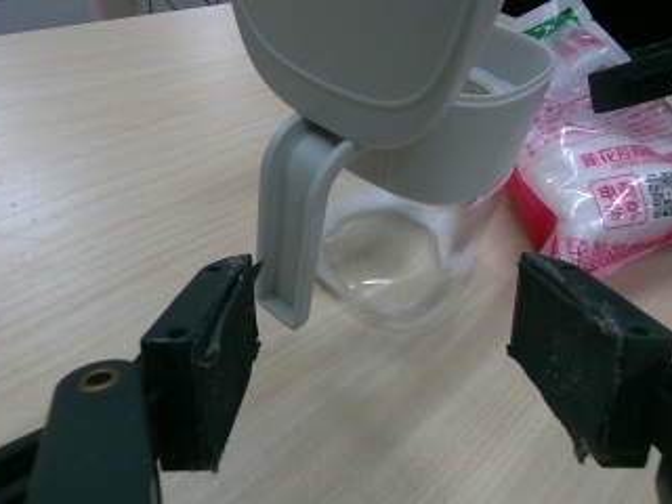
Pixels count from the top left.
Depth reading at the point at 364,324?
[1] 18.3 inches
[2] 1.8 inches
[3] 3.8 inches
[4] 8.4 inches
[4] 8.4 inches

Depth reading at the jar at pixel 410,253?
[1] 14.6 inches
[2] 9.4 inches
[2] 9.4 inches

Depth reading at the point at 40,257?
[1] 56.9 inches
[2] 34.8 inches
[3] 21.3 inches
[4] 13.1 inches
[4] 13.1 inches

